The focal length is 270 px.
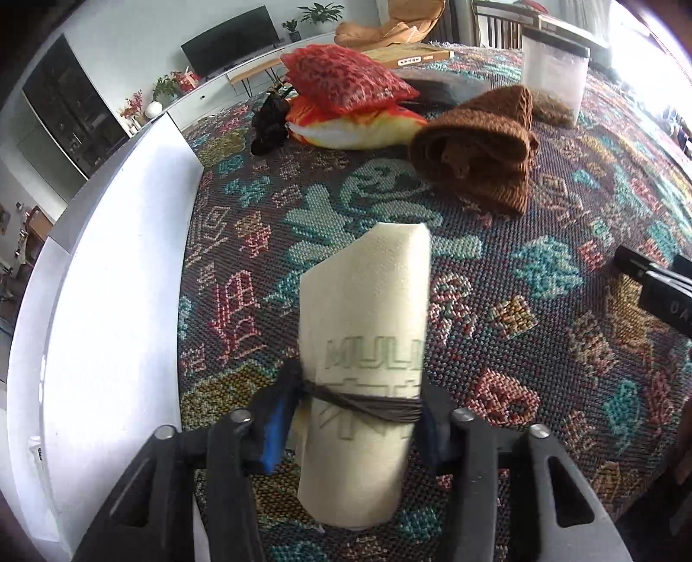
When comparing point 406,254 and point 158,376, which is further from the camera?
point 158,376

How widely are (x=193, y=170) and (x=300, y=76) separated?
0.167 m

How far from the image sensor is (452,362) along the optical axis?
12.0cm

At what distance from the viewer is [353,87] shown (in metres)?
0.142

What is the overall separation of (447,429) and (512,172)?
16.2cm

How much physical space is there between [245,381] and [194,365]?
0.144ft

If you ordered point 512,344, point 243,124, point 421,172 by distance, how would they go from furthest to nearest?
point 243,124
point 421,172
point 512,344

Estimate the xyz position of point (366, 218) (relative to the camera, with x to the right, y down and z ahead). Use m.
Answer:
(0.011, -0.053, 0.173)

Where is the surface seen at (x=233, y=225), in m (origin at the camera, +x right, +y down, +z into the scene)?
(-0.097, -0.060, 0.202)

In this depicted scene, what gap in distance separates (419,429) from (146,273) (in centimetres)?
19.0

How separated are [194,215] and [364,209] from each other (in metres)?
0.175

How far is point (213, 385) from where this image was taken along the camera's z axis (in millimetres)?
141

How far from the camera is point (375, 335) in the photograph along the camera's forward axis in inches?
3.33

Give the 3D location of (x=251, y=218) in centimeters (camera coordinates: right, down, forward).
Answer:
(-8.0, -6.4, 20.0)

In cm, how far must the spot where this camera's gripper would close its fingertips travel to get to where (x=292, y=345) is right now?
3.5

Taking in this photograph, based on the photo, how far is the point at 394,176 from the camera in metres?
0.187

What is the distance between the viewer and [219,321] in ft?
0.531

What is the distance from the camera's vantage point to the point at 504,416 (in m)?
0.101

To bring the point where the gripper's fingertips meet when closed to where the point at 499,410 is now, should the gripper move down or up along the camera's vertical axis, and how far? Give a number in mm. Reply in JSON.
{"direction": "down", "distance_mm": 19}

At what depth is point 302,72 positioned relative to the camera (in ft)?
0.527

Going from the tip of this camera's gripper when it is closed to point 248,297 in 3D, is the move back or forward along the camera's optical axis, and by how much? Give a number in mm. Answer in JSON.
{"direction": "forward", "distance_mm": 34}

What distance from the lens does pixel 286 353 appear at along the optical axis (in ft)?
0.464

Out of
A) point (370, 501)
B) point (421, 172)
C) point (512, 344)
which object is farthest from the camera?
point (421, 172)

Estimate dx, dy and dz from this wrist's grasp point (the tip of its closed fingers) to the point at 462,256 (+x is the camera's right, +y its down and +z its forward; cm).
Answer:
(6.6, -5.8, 1.5)

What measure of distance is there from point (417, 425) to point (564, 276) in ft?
0.415

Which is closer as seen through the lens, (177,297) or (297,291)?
(297,291)

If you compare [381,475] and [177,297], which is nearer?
[381,475]
